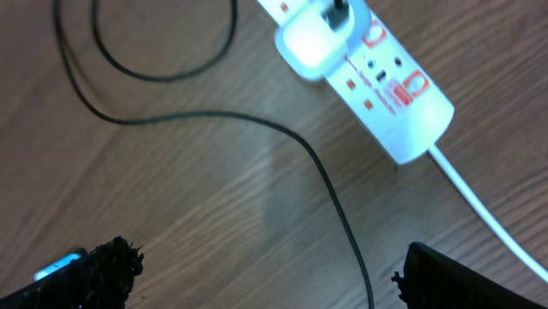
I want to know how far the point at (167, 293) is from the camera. About 31.5 centimeters
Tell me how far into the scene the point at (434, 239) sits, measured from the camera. About 26.2 centimeters
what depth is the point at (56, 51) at About 30.1 centimeters
